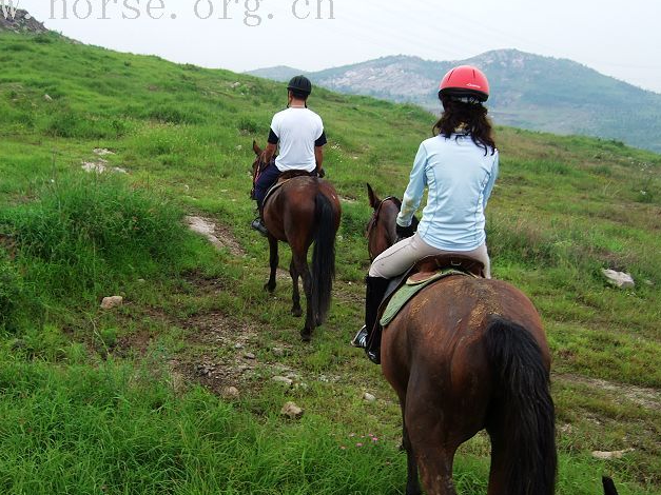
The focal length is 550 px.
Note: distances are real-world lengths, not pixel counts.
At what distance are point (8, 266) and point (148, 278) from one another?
1612mm

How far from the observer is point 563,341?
21.2ft

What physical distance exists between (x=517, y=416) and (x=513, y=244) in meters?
7.79

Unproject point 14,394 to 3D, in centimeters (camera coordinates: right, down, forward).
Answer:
(-214, 100, 369)

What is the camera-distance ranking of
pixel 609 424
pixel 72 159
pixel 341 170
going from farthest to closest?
pixel 341 170 > pixel 72 159 > pixel 609 424

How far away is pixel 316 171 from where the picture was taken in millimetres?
6680

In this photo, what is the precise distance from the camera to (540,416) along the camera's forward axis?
7.29 feet

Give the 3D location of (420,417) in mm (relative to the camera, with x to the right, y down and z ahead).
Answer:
(407, 774, 2523)

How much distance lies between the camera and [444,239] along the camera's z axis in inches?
126

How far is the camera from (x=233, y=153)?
1309cm

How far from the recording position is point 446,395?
7.97 feet

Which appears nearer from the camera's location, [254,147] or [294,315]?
[294,315]

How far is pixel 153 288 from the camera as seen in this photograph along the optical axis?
20.6ft

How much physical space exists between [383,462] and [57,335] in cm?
312

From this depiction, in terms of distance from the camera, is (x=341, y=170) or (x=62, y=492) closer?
(x=62, y=492)

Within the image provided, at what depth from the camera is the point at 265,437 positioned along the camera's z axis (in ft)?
11.6

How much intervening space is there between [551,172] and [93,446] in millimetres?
18876

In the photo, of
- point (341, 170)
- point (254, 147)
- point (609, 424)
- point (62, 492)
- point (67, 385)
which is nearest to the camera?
point (62, 492)

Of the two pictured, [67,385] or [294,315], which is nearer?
[67,385]

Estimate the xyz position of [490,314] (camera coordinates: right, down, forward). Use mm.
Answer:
(691, 289, 2408)

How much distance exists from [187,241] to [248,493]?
15.6 feet

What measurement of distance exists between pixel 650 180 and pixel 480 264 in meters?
19.3

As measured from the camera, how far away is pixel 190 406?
368 cm
